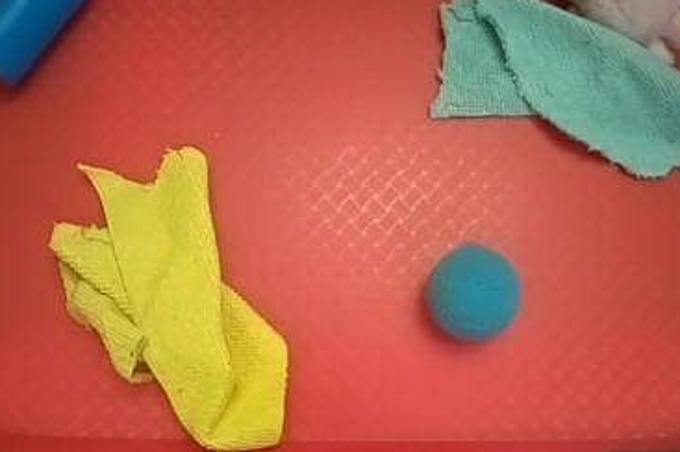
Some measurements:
A gripper closing on the blue ball needs an opening of about 3.9 centimeters.
The blue ball sits 25.0 centimeters from the camera.
